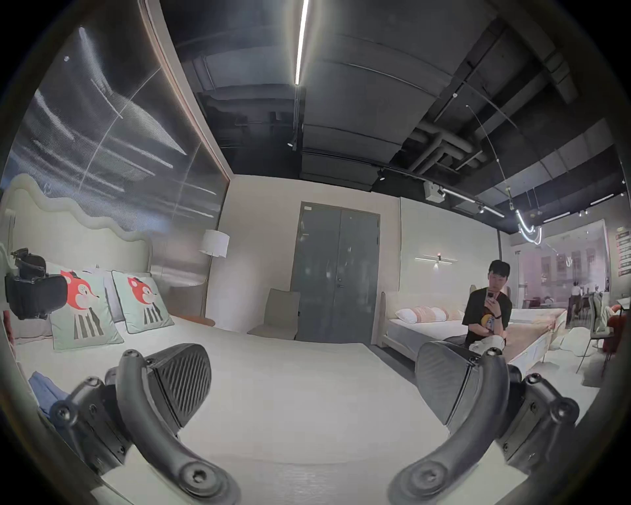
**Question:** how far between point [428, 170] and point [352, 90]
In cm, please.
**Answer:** About 300.9 centimeters, straight-line.

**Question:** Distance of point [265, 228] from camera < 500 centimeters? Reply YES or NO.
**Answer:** YES

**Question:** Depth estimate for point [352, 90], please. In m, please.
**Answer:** 1.354 meters from the camera.

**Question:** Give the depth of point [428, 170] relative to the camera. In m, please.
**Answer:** It's roughly 3.434 meters from the lens.

